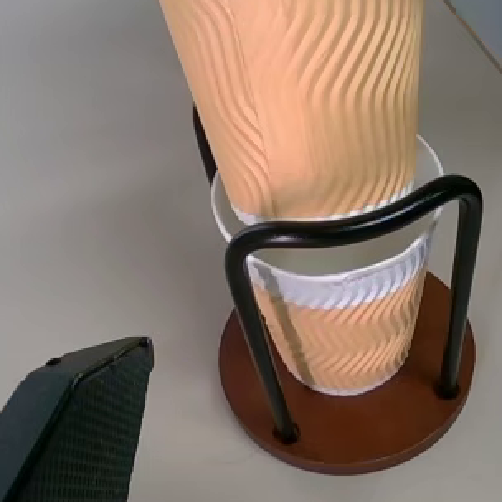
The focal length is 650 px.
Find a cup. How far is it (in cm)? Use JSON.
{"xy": [291, 7], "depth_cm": 13.1}
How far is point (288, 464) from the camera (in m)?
0.251
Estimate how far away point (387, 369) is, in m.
0.242
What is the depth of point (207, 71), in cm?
14.8
